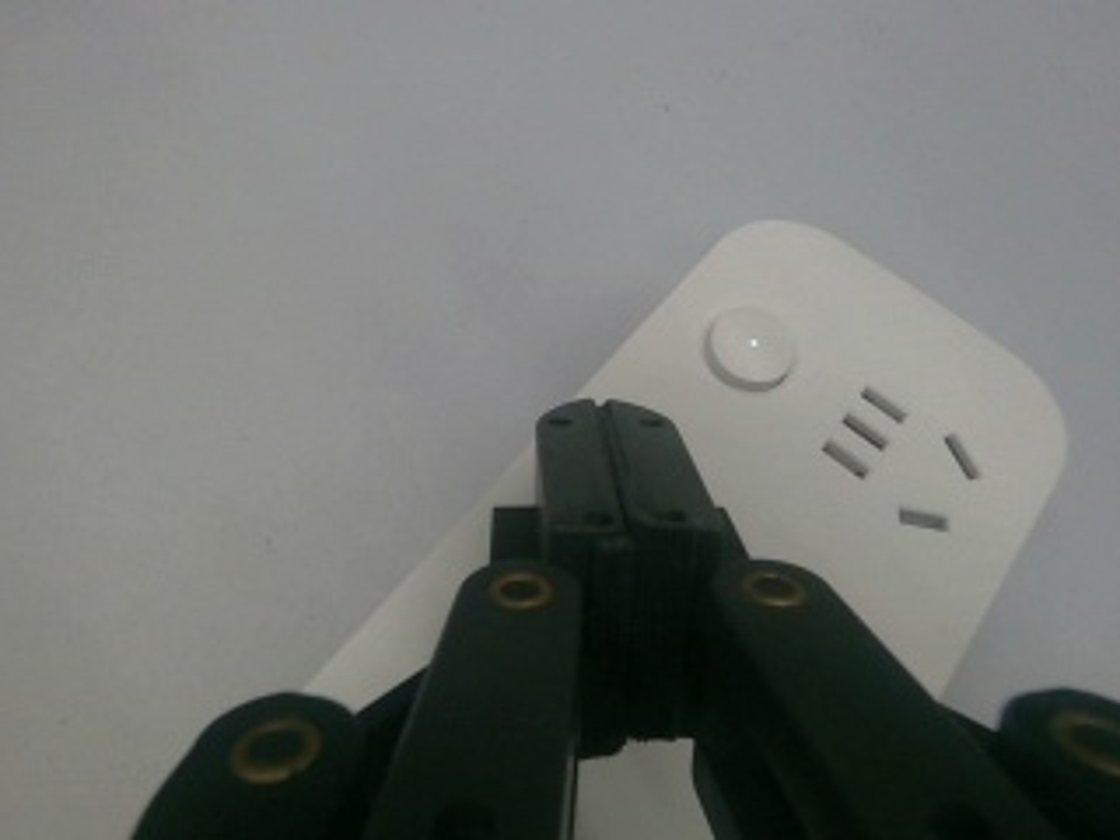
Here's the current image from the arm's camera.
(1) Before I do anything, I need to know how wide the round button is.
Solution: 0.6 in
